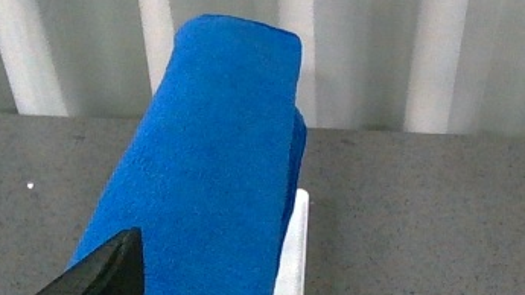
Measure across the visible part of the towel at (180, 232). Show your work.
True size ≈ 9.7 cm
Edges: (90, 222), (280, 244)
Size in the image = √((280 - 90)² + (244 - 222)²) = 191 px
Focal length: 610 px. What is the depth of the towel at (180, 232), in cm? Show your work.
Depth = focal length · true size / size in the image = 610 · 9.7 / 191 = 31.0 cm
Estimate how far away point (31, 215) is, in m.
0.53
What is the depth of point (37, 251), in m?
0.50
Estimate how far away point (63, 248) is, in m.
0.50
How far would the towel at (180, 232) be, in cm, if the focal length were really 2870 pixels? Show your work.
Depth = focal length · true size / size in the image = 2870 · 9.7 / 191 = 145.8 cm
